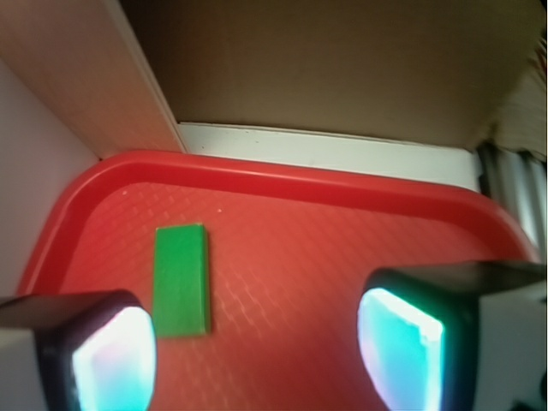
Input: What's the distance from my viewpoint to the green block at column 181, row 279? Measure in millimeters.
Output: 161 millimeters
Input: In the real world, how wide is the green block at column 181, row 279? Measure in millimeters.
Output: 32 millimeters
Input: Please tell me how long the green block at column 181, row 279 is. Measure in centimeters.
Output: 6.3 centimeters
